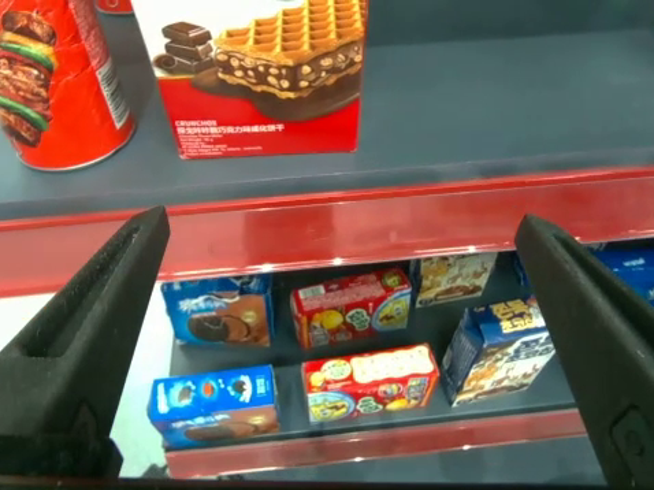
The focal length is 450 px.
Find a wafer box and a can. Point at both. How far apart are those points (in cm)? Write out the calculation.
Wafer box: pixel (256, 59), depth ≈ 20.5 cm
Can: pixel (25, 45), depth ≈ 20.2 cm
Gap across the image ≈ 10.5 cm
Depth gap = 20.5 - 20.2 = 0.3 cm
Total distance = √(gap across the image² + depth gap²) = √(10.5² + 0.3²) = 10.5 cm
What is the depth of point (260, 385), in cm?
49.8
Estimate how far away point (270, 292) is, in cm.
58.1
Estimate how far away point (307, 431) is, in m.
0.540
